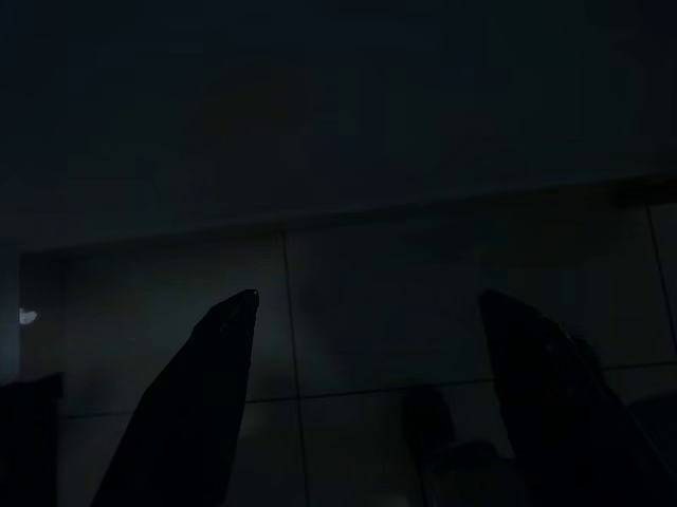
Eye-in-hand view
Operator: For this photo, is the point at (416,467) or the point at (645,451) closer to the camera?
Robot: The point at (645,451) is closer to the camera.
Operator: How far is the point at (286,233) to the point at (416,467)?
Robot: Looks like 397 millimeters.
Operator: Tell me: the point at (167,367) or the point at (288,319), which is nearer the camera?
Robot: The point at (167,367) is closer to the camera.
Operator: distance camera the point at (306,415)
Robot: 630 millimeters or so.
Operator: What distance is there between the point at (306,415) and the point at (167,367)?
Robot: Approximately 593 millimeters.
